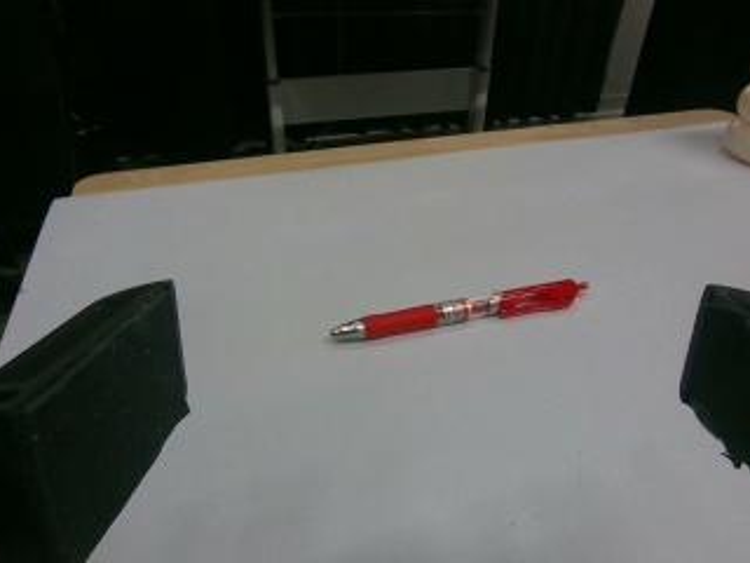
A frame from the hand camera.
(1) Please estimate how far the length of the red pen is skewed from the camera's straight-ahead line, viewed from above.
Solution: Around 75°.
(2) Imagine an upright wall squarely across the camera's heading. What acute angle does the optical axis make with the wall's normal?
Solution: Around 35°.
